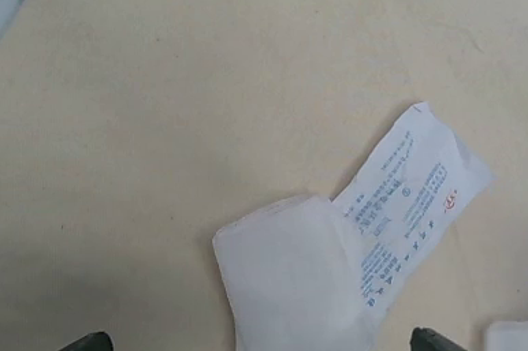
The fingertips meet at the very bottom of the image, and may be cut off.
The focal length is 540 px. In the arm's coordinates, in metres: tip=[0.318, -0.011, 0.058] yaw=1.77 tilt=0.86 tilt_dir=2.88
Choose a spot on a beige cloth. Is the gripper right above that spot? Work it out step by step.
Beige cloth: at (192, 74)
Spot straight below the gripper: (203, 307)
Gap right in the picture: about -0.004 m
Gap up in the picture: about 0.080 m
Picture right, in the arm's axes = (cos(yaw), sin(yaw)) = (cos(1.77), sin(1.77)) = (-0.198, 0.980)
Picture up, in the arm's axes = (-sin(yaw), cos(yaw)) = (-0.980, -0.198)
Move = gap right * picture right + gap up * picture up = -0.004 * (-0.198, 0.980) + 0.080 * (-0.980, -0.198) = (-0.078, -0.020) m
New position = tip + move = (0.318, -0.011) + (-0.078, -0.020) = (0.240, -0.031) m
Distance to move = sqrt((-0.078)^2 + (-0.020)^2) = 0.081 m
Lined up (within 0.02 m)? 0.081 >= 0.02, so no
